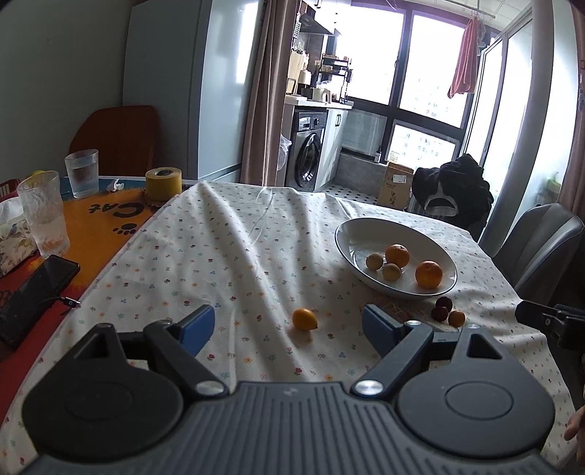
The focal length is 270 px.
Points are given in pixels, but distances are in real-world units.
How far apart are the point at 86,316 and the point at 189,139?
885mm

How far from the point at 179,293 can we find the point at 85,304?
0.125 meters

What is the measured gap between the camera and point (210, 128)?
3.266 ft

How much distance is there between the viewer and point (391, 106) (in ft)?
8.051

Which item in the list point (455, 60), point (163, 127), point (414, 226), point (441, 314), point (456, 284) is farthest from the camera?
point (455, 60)

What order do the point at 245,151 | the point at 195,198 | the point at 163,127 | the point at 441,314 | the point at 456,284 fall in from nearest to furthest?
1. the point at 441,314
2. the point at 456,284
3. the point at 195,198
4. the point at 163,127
5. the point at 245,151

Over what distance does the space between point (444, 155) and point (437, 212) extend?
174.5cm

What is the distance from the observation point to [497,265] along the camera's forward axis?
3.592 feet

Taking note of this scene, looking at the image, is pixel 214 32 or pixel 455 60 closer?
pixel 214 32

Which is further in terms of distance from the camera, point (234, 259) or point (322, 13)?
point (322, 13)

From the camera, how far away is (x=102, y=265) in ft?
1.053

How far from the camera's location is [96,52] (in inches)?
29.40

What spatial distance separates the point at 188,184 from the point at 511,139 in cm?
177.5

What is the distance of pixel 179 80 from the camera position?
0.856m

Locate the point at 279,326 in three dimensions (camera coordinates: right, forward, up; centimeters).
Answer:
(-1.0, 28.0, -8.8)

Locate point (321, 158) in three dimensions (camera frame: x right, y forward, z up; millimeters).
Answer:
(295, 2333, 758)

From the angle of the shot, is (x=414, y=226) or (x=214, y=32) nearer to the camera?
(x=414, y=226)

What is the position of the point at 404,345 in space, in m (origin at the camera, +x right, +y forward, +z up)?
(0.038, 0.079, -0.033)

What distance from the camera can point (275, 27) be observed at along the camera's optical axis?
99.1 centimetres

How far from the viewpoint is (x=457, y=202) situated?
1135 mm

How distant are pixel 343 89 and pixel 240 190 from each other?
97.43 inches

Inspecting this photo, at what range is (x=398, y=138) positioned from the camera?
262.9 centimetres

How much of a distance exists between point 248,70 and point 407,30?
219.2cm
